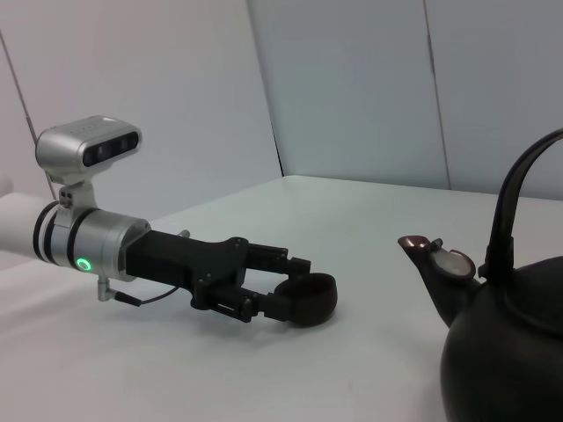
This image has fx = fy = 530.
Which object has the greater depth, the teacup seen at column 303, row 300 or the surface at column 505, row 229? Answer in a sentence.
Of the teacup seen at column 303, row 300 and the surface at column 505, row 229, the one farther from the camera is the teacup seen at column 303, row 300.
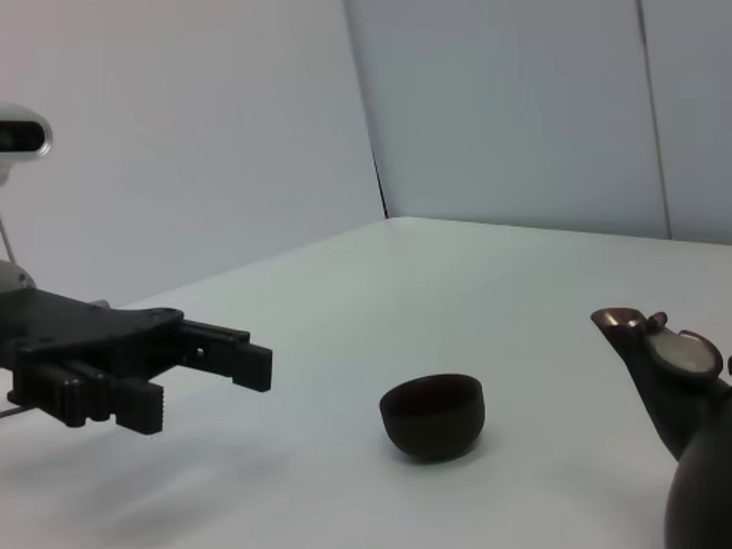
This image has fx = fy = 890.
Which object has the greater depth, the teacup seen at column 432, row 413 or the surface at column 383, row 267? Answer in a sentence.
Of the teacup seen at column 432, row 413 and the surface at column 383, row 267, the one farther from the camera is the surface at column 383, row 267.
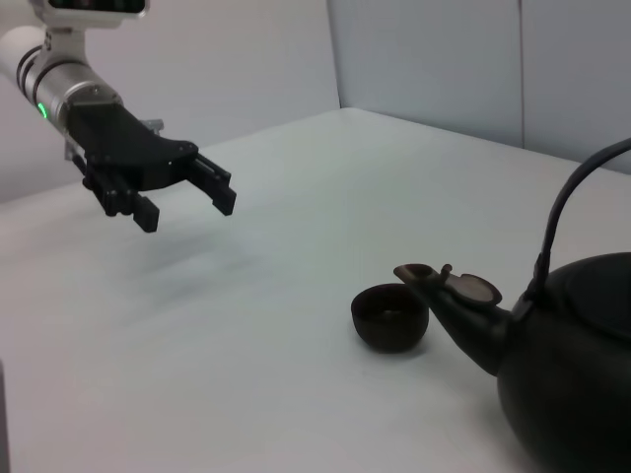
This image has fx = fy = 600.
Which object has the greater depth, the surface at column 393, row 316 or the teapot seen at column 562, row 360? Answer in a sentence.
Of the surface at column 393, row 316 and the teapot seen at column 562, row 360, the one farther from the camera is the surface at column 393, row 316.
